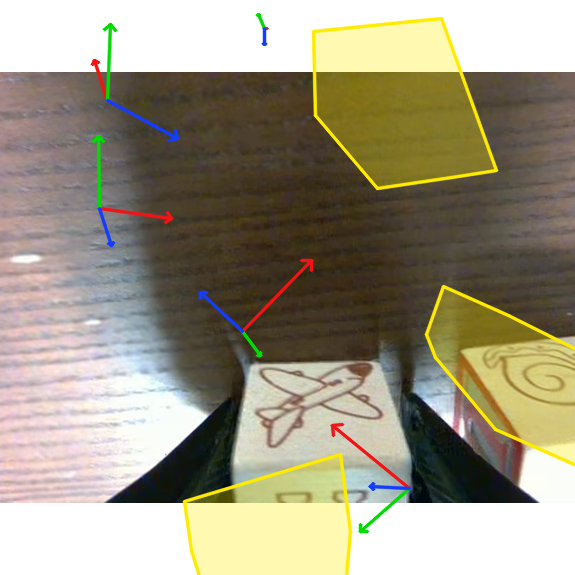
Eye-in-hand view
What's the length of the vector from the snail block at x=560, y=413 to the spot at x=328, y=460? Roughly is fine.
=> approx. 4 cm
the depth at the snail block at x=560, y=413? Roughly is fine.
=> approx. 7 cm
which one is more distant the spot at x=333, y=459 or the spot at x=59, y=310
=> the spot at x=59, y=310
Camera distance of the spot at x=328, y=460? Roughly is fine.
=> approx. 6 cm
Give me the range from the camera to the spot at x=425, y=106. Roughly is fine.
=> approx. 7 cm
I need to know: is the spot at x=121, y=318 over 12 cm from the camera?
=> no
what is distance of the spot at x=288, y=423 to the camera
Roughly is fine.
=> approx. 7 cm
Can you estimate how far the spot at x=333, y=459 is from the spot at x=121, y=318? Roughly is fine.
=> approx. 5 cm
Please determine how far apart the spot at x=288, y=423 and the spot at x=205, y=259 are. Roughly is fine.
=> approx. 4 cm
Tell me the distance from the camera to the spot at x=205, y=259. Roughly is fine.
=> approx. 8 cm
